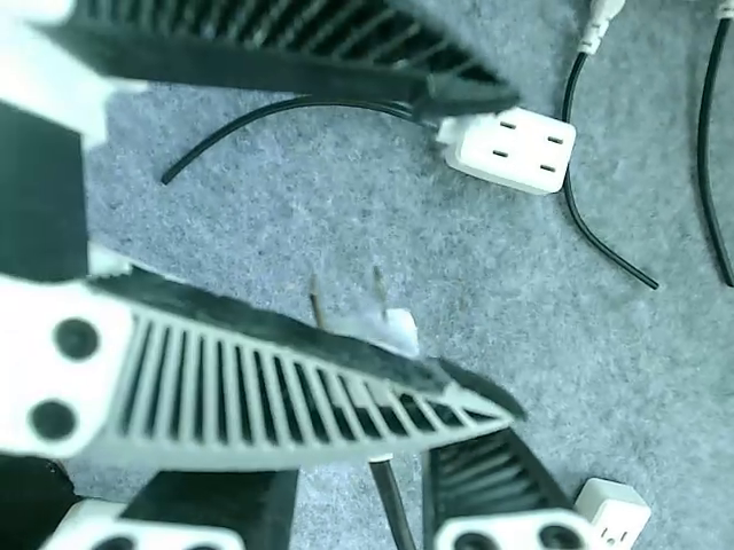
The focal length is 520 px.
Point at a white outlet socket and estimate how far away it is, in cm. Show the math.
Position in the image: (509, 149)
Edge pixels: (440, 126), (568, 163)
Span in the image = √((568 - 440)² + (163 - 126)²) = 133 px
Actual span ≈ 5.7 cm
Distance from the camera = focal length · actual span / span in the image = 520 · 5.7 / 133 = 22.3 cm
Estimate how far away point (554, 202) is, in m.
0.245
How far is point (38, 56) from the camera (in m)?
0.066
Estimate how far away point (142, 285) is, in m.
0.074
